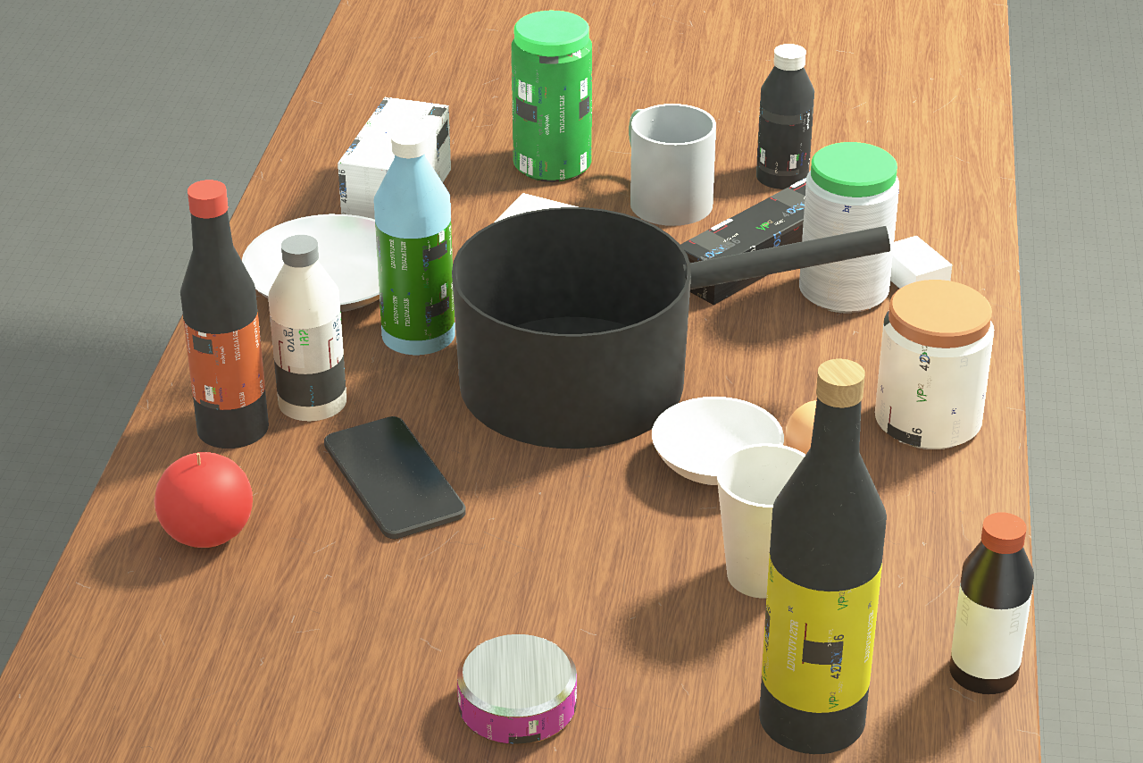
Give the depth of the bottle seen at [823, 580] relative to the camera. -> 1.48 m
Give the depth of the pot seen at [592, 294] relative to the camera. -> 2.00 m
Give the depth of the surface at [629, 167] relative to the camera. -> 2.24 m
Give the depth of the surface at [469, 249] relative to the camera. -> 1.91 m
